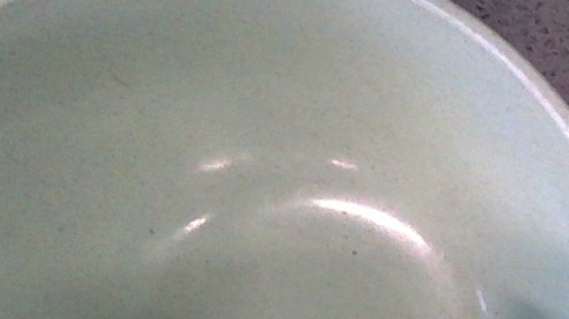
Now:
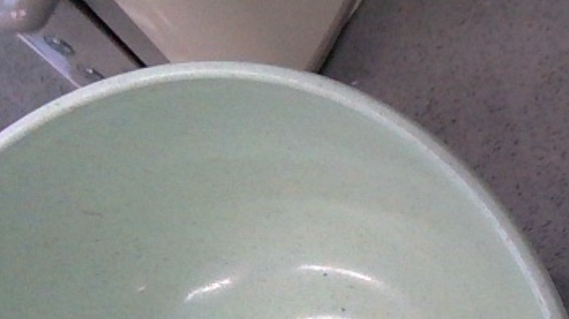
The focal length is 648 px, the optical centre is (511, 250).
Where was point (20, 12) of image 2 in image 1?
out of view
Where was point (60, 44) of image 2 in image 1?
out of view
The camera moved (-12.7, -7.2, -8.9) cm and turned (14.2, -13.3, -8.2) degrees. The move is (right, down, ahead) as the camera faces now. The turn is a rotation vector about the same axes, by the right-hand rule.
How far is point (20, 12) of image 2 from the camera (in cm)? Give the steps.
Same point in image 1: out of view, so can't triangulate
Depth by eye ≈ 24.2 cm
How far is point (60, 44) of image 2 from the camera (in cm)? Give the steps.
Same point in image 1: out of view, so can't triangulate
Depth by eye ≈ 29.6 cm
